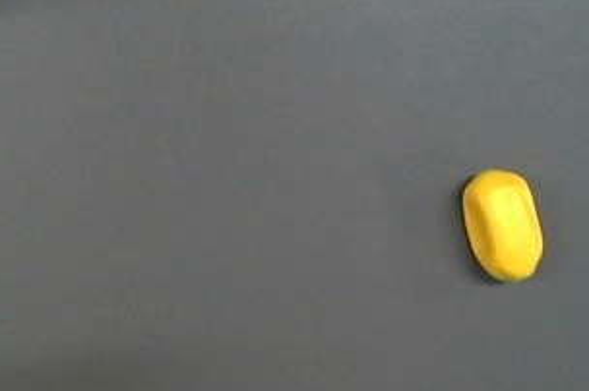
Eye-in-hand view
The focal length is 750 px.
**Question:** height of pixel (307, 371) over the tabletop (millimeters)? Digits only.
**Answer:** 0

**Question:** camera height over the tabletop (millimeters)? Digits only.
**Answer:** 552

